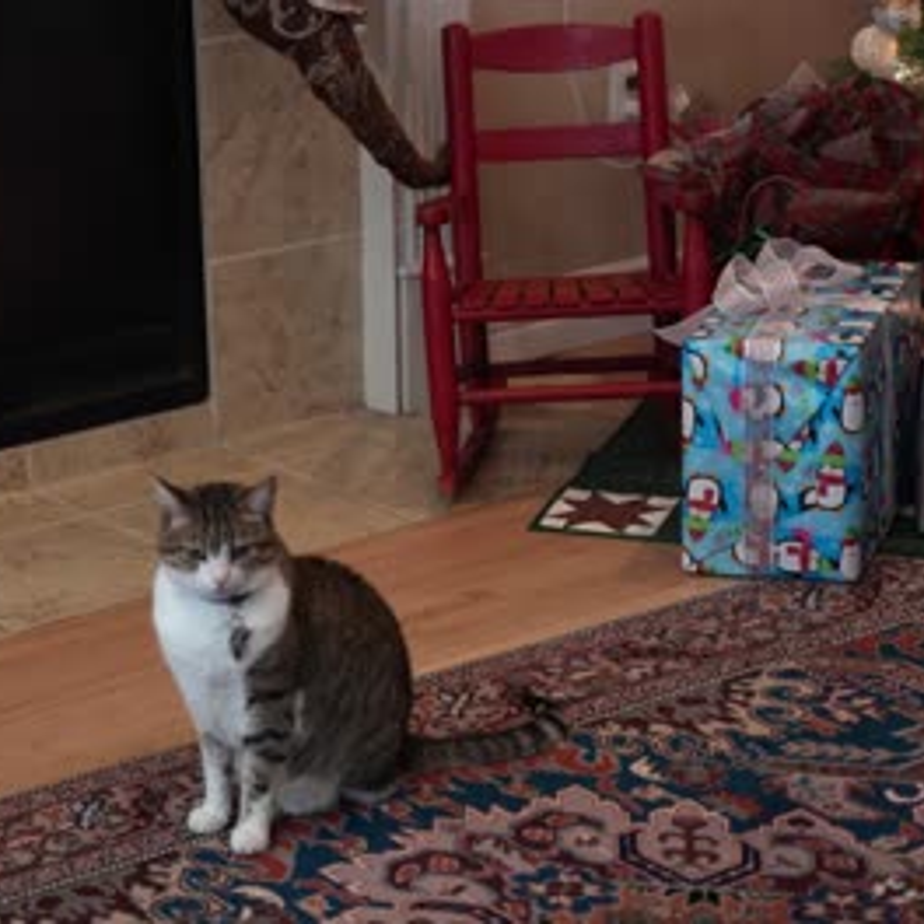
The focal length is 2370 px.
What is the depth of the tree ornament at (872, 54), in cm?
438.7
